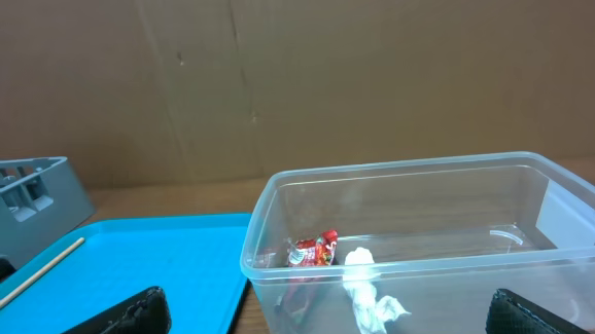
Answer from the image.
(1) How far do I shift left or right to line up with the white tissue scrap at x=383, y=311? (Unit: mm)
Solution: 47 to the right
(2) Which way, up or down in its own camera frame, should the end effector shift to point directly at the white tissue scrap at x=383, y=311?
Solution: down
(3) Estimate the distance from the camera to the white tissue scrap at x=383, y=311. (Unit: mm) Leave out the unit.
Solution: 278
